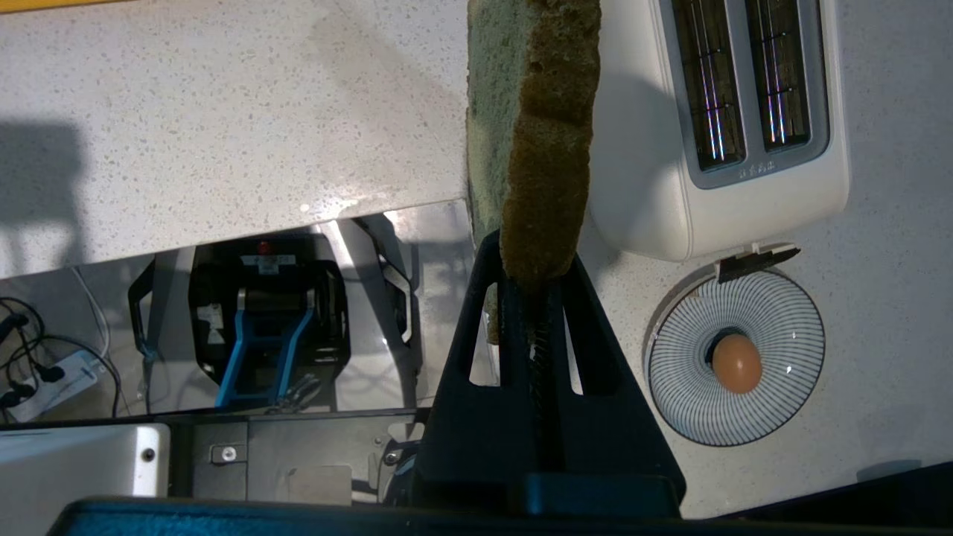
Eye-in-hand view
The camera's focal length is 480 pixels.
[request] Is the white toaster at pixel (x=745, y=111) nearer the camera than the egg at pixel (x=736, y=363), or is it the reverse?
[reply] The white toaster
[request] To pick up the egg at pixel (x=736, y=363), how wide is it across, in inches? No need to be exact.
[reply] 2 in
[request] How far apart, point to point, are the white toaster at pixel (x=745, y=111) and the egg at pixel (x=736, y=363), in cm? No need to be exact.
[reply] 28 cm
